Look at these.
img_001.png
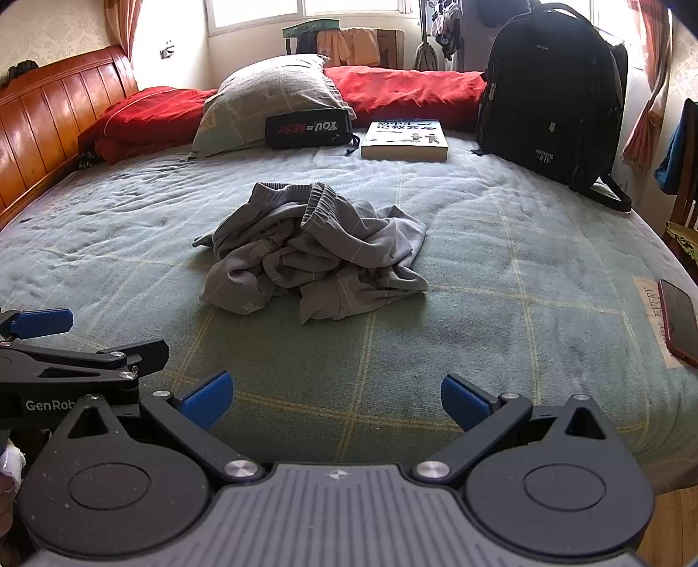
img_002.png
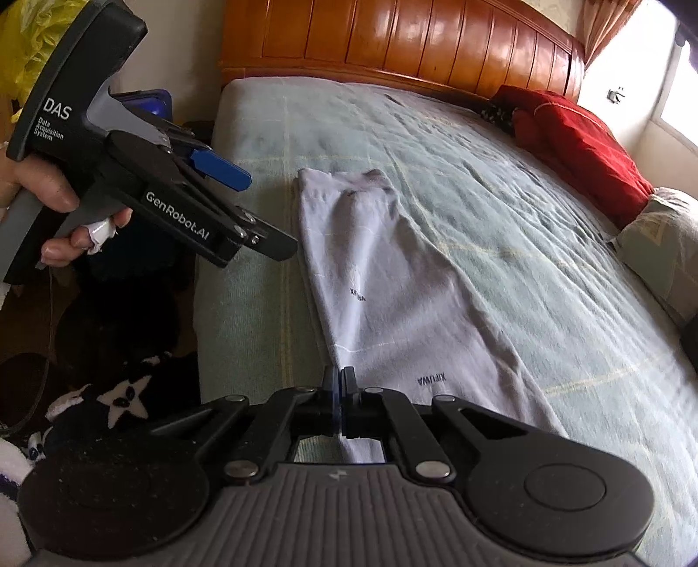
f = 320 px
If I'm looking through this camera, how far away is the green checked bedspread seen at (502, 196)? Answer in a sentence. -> It's 421 mm away.
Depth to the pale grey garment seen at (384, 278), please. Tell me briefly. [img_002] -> Approximately 239 mm.
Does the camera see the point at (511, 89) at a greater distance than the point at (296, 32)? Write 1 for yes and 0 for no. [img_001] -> 0
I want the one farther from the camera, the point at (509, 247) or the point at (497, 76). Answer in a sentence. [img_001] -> My answer is the point at (497, 76).
